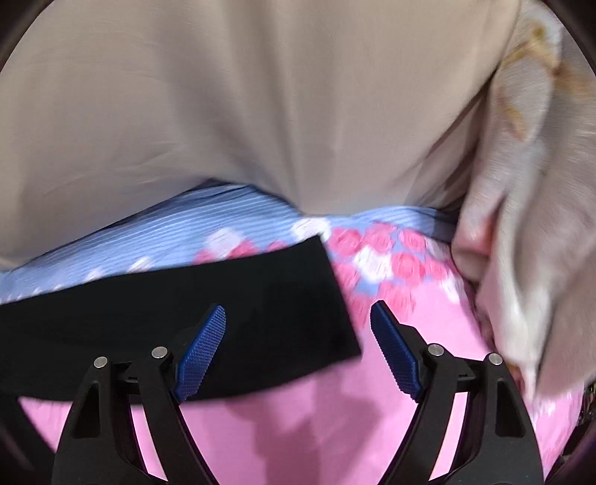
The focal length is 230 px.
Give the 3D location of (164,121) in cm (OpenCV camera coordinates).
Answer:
(-9.2, -8.4, 12.3)

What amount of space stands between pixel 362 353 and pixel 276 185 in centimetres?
15.6

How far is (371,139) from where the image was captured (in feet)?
0.484

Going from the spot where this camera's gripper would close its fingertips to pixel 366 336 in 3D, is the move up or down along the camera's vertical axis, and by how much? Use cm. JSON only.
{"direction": "down", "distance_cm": 3.4}

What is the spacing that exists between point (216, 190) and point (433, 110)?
0.235 meters

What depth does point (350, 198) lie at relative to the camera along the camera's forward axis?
205mm

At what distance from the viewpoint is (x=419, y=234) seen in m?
0.216

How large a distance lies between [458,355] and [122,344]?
287 mm

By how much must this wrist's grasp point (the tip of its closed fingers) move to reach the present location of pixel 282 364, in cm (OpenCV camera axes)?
(-1.2, 5.2, 2.0)

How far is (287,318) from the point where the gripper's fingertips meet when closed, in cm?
4.9

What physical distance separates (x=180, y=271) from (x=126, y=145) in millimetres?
126

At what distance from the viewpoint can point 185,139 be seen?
5.66 inches

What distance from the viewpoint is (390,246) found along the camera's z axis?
0.679 feet

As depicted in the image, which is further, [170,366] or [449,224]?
[449,224]

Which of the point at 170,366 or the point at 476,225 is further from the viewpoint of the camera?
the point at 476,225

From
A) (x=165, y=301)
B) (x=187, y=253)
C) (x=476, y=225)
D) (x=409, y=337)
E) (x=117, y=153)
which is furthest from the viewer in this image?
(x=187, y=253)

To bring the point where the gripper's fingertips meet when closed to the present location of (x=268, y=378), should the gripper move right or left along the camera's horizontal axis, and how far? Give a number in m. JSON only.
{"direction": "left", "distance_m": 0.021}

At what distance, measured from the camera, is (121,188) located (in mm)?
151

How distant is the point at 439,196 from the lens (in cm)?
21.2

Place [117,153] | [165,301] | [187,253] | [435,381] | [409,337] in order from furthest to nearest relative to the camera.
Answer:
[187,253] > [165,301] > [117,153] > [409,337] > [435,381]

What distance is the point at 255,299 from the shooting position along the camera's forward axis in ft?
0.601

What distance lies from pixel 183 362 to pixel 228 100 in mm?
142

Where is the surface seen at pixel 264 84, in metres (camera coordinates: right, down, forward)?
(-0.019, -0.094, 0.112)

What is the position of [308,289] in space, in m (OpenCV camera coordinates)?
(0.010, 0.039, 0.188)

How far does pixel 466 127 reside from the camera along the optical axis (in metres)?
0.141

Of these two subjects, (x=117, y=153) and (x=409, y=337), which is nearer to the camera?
(x=409, y=337)

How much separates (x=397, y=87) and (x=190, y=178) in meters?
0.178
